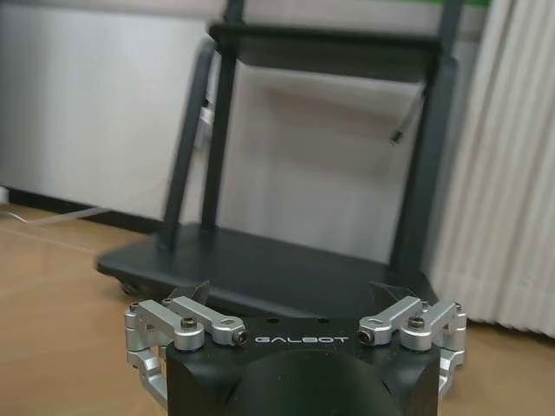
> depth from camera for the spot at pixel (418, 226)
65.5 cm
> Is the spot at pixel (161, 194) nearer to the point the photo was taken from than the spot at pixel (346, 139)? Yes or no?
no
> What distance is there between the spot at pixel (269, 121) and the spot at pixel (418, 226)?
55.4 cm
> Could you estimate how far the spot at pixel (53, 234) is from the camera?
102.0 cm
